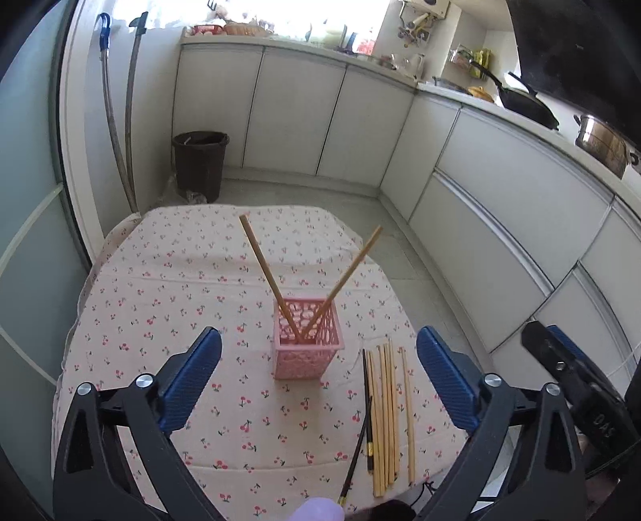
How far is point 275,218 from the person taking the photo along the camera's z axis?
588 millimetres

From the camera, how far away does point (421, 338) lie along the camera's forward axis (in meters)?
0.11

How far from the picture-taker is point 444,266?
908mm

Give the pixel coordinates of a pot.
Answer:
(601, 138)

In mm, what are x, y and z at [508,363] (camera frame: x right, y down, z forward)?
(591, 319, 562)

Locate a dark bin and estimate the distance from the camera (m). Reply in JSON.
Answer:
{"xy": [200, 164], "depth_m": 0.855}

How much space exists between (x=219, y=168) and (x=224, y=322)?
830 millimetres

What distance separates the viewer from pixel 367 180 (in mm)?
1387

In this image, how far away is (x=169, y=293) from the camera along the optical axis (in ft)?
1.19

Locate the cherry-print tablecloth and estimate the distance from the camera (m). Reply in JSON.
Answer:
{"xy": [168, 289], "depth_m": 0.367}

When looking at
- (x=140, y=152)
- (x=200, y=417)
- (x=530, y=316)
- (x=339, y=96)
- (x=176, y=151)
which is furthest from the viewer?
(x=339, y=96)

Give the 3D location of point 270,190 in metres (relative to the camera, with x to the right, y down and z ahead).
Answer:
(-0.265, -0.376, 1.241)

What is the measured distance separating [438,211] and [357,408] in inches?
35.07

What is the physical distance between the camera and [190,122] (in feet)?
3.08

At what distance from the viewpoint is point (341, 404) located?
304 millimetres

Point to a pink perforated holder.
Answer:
(310, 342)

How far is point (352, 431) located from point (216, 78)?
4.291 feet

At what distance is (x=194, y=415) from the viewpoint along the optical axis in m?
0.24

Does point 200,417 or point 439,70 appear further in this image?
point 439,70

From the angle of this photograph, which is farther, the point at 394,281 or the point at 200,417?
the point at 394,281

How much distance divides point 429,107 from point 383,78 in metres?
0.27
